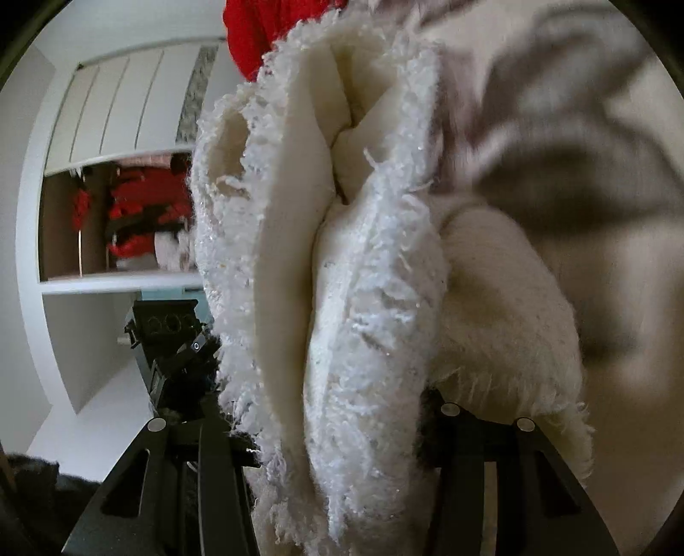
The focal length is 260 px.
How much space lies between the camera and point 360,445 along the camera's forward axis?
0.06 meters

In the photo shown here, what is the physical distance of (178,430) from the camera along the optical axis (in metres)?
0.07

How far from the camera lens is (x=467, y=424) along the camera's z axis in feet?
0.23

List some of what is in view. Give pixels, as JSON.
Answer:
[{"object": "open wardrobe", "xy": [115, 213]}]

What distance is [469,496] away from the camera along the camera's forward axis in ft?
0.14

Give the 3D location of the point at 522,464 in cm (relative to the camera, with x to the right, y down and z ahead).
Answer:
(4.9, 4.8, 4.7)

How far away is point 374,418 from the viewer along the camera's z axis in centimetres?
5.5

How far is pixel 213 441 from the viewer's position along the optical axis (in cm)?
6.2

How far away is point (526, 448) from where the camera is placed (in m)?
0.05

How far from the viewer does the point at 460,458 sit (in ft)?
0.18
